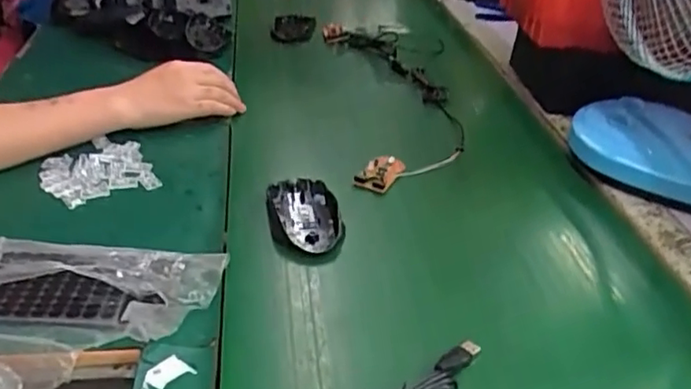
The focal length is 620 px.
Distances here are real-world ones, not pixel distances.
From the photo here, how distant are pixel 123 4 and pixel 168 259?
2.118 feet

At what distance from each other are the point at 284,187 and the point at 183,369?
245 millimetres

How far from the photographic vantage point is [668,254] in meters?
0.59

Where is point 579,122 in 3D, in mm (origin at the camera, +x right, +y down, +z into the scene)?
(285, -88, 753)

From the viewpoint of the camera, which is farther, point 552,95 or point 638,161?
point 552,95

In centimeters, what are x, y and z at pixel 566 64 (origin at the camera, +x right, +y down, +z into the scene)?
(29.4, -17.3, 82.3)

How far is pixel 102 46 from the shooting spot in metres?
0.96

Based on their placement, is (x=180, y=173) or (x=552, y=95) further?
(x=552, y=95)

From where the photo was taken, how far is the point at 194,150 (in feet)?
2.21

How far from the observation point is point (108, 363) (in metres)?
0.44

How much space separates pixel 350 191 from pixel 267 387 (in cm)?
26.0

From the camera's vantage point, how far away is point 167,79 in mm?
719

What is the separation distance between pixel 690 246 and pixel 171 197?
50.7 centimetres

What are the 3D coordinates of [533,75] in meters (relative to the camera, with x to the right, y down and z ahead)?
(0.267, -0.168, 0.879)

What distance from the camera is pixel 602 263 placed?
2.366 feet

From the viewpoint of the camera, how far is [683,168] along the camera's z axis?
0.67 meters

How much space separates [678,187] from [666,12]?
19.0 cm

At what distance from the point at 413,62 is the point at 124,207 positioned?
1.740ft

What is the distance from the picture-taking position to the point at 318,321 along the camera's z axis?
486 millimetres

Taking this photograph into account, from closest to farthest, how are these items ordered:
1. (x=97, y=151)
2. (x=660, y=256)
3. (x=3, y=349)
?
(x=3, y=349)
(x=660, y=256)
(x=97, y=151)

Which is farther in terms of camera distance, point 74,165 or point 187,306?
point 74,165

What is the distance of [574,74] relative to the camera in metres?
0.82

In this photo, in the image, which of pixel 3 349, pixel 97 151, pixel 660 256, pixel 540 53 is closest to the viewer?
pixel 3 349
